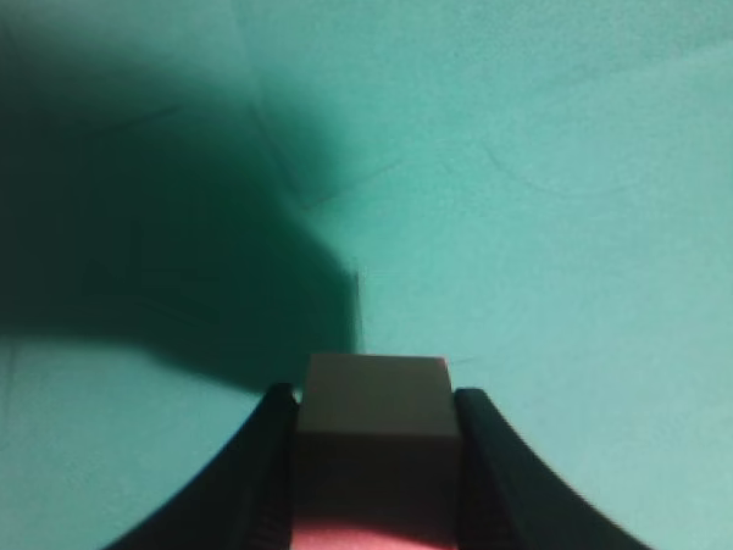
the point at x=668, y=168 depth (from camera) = 16.3 cm
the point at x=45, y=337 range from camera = 14.9 cm
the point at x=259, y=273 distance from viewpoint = 15.2 cm
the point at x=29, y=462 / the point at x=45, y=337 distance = 3.5 cm
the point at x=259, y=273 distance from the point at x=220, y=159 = 3.0 cm
